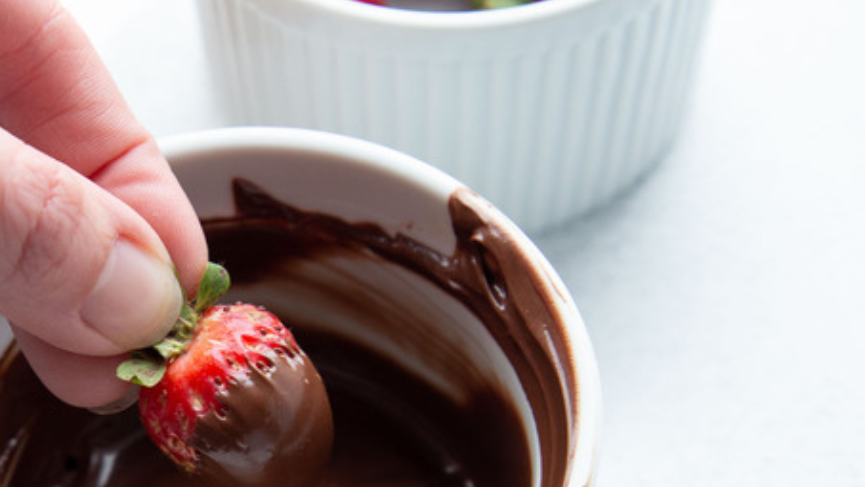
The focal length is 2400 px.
- The strawberry stem at (178,335) — depth?
- Looks like 31.0 centimetres.
- Which is closer: the spot at pixel (629,277), the red strawberry at (235,400)?
- The nearer one is the red strawberry at (235,400).
- Please tell me whether the spot at pixel (312,8) or the spot at pixel (182,411) is farther from the camera.
- That would be the spot at pixel (312,8).
- Give the 3D distance separating the strawberry stem at (178,335) and the red strawberry at (235,400).
- Roughly 1.4 centimetres.
